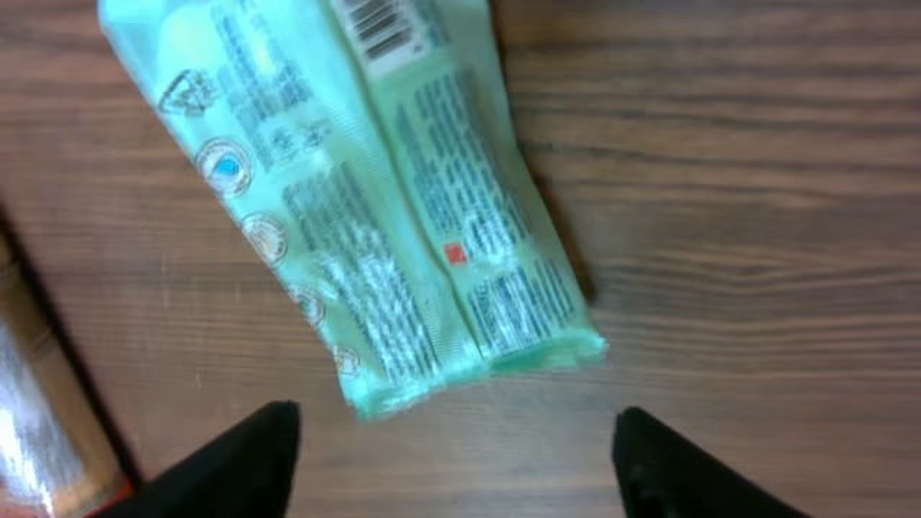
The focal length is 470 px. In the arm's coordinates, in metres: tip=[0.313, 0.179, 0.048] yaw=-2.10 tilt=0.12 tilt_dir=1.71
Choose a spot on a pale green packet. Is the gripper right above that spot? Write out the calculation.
Pale green packet: at (410, 186)
Spot straight below the gripper: (468, 327)
Offset right in the picture ≈ -0.015 m
Offset up in the picture ≈ 0.036 m
Picture right, in the arm's axes = (cos(yaw), sin(yaw)) = (cos(-2.10), sin(-2.10)) = (-0.505, -0.863)
Picture up, in the arm's axes = (-sin(yaw), cos(yaw)) = (0.863, -0.505)
Move = offset right * picture right + offset up * picture up = -0.015 * (-0.505, -0.863) + 0.036 * (0.863, -0.505) = (0.039, -0.005) m
Goal = tip + move = (0.313, 0.179) + (0.039, -0.005) = (0.352, 0.174) m
Length of the move = sqrt(0.039^2 + (-0.005)^2) = 0.039 m
Lined up (within 0.02 m)? 0.039 >= 0.02, so no
